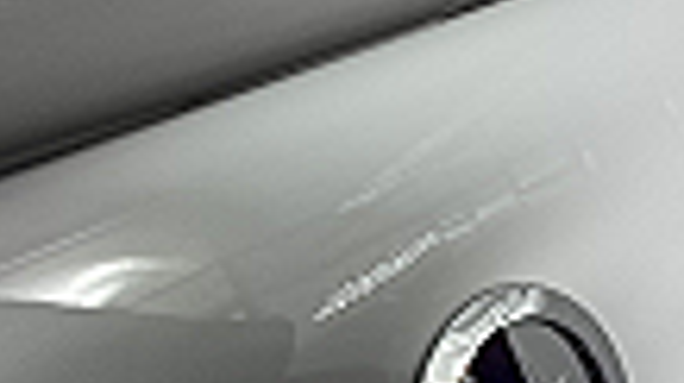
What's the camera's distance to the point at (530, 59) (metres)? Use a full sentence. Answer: The depth of the point at (530, 59) is 0.156 m.
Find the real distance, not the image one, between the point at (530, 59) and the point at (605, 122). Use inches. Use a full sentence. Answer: The distance separating the point at (530, 59) and the point at (605, 122) is roughly 1.2 in.
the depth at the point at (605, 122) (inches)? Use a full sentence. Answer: The camera sees the point at (605, 122) at a depth of 6.4 in.
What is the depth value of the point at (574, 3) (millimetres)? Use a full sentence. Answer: The point at (574, 3) is at a depth of 166 mm.
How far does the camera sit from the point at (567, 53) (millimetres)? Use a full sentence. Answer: The z-distance from the camera to the point at (567, 53) is 161 mm.
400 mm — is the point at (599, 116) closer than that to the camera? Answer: yes
